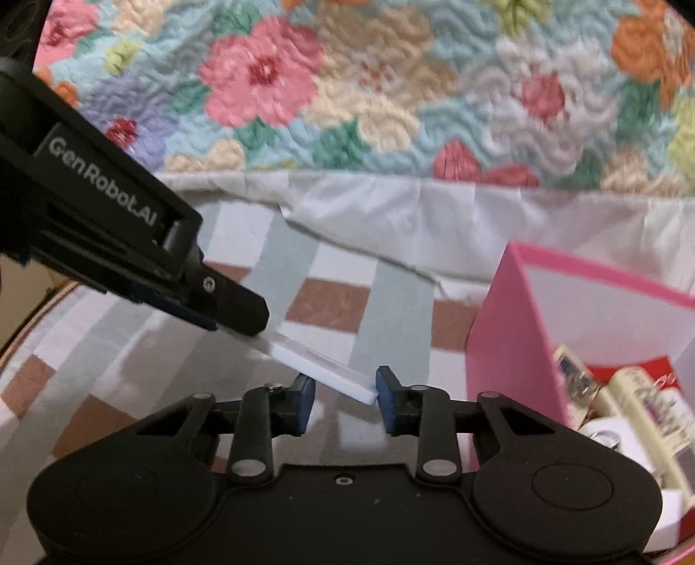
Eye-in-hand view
Where in the image can you see the pink box? It may not be in the frame, in which case answer 'NOT_FOUND'.
<508, 330>
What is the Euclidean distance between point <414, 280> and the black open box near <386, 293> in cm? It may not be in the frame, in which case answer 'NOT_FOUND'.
NOT_FOUND
Estimate depth: the floral quilt near <348, 87>. Answer in cm. It may not be in the frame, in which case answer 'NOT_FOUND'.
Roughly 28 centimeters from the viewpoint.
